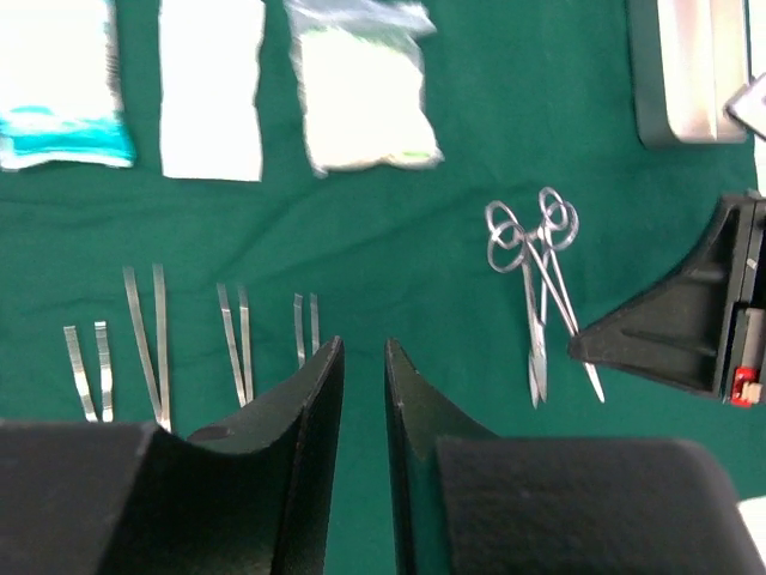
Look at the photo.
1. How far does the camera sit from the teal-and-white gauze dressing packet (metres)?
0.245 metres.
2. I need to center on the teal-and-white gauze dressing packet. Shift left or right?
Left.
